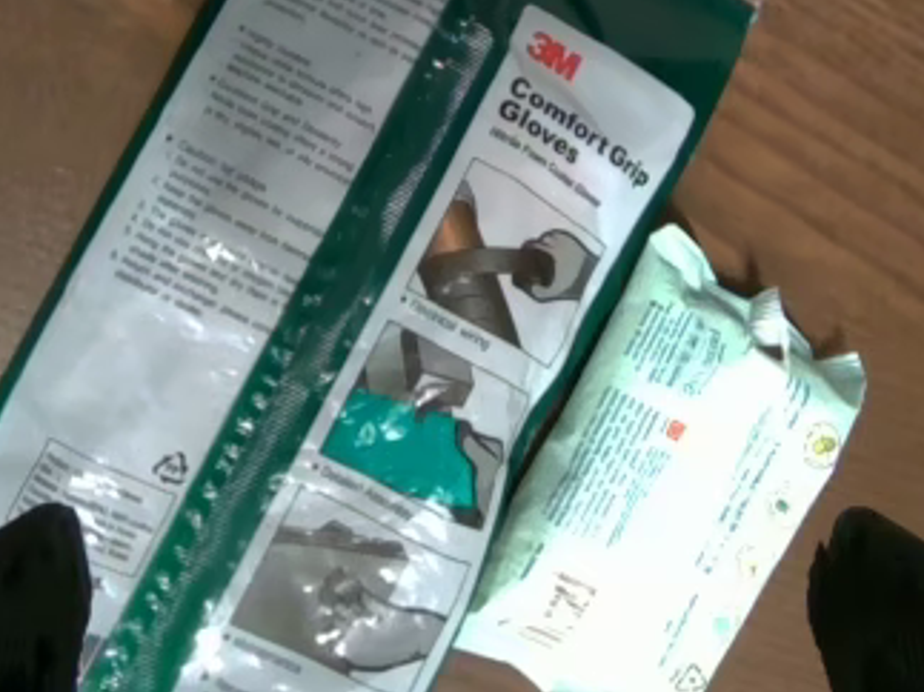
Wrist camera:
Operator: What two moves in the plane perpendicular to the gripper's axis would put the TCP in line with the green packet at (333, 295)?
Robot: left: 2.8 cm / down: 4.8 cm
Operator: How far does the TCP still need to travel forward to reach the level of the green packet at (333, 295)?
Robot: ~13.6 cm
